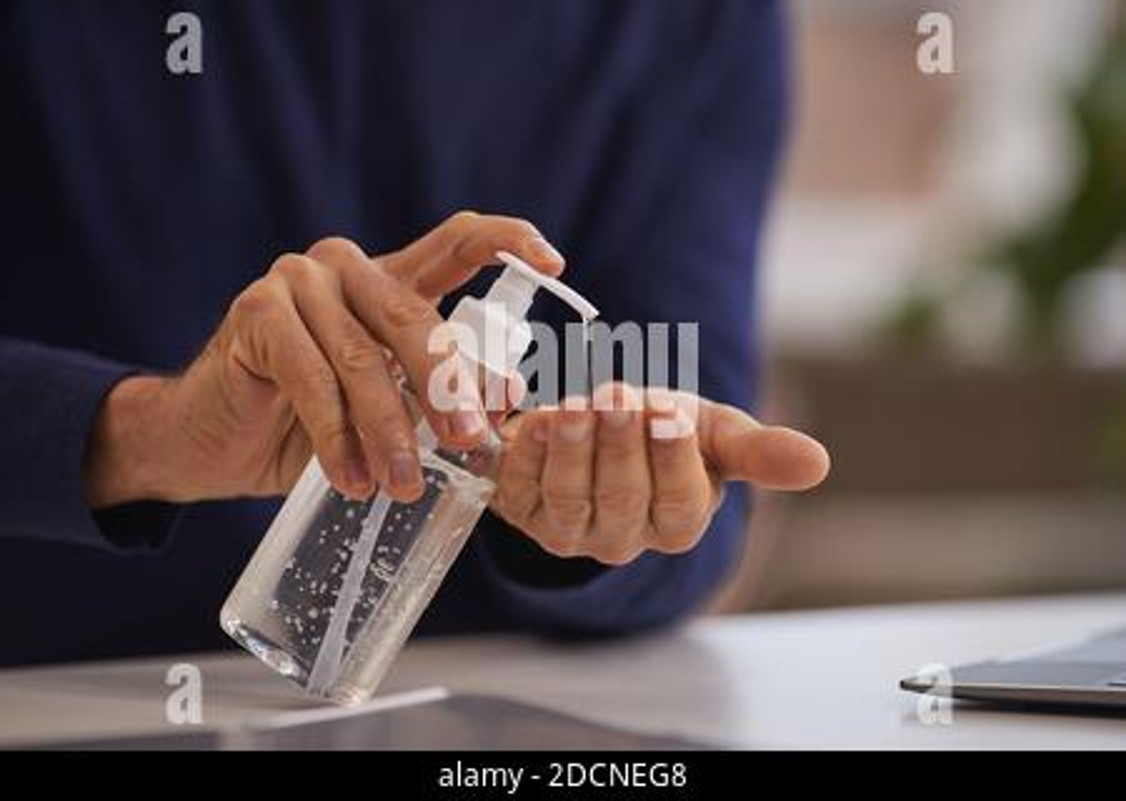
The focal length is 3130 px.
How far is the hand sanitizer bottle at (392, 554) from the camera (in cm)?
104.6
